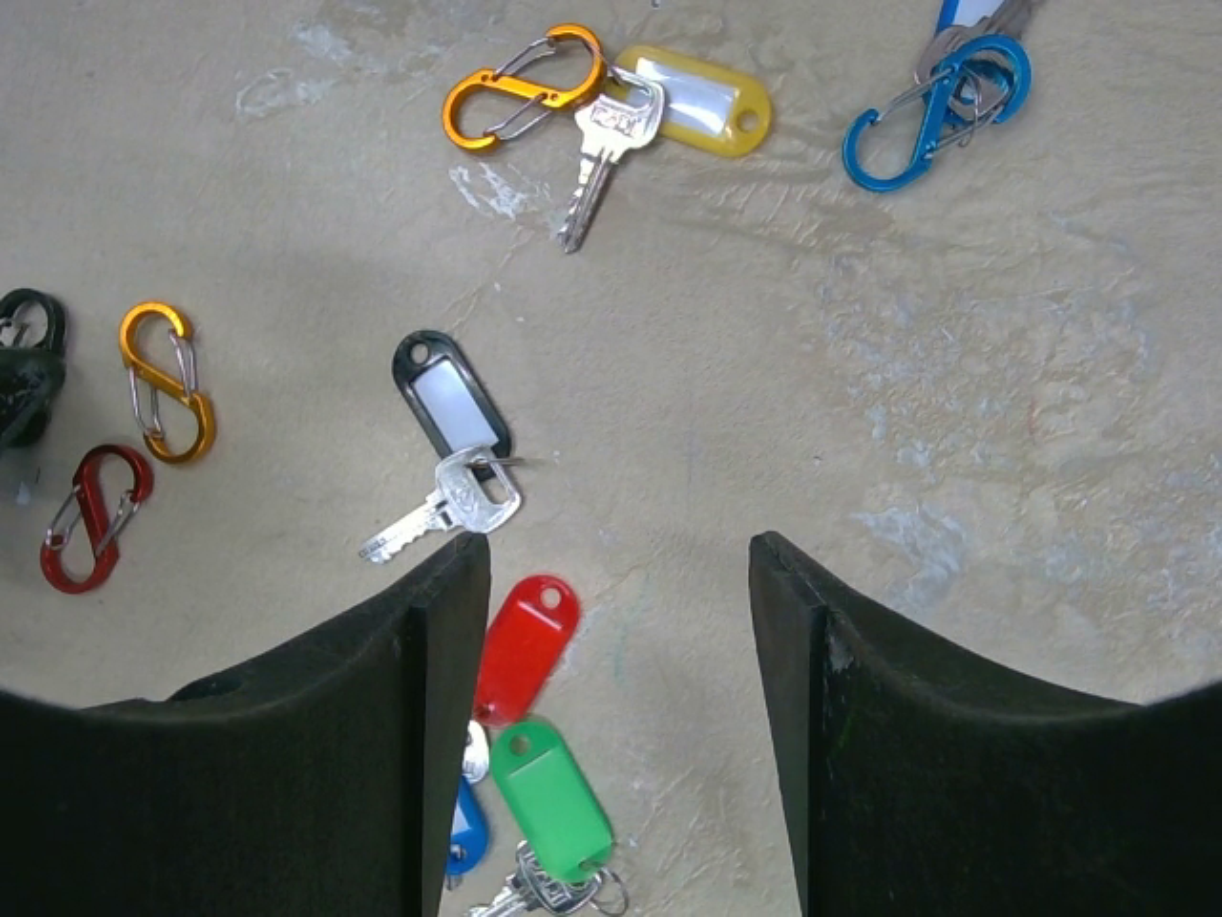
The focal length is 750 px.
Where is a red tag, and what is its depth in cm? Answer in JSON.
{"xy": [526, 644], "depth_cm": 21.9}
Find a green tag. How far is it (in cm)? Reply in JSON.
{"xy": [550, 791], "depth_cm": 21.7}
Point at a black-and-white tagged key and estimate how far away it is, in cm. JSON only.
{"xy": [449, 409], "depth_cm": 22.2}
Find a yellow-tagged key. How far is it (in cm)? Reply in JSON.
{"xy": [688, 100], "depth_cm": 21.2}
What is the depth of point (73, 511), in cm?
23.9
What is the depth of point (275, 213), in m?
0.23
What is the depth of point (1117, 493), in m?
0.20
